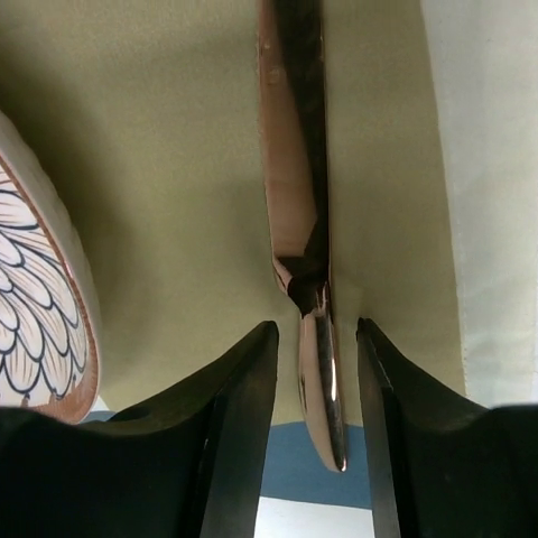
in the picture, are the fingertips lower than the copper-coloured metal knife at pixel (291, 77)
yes
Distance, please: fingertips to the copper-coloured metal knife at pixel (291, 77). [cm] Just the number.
7.8
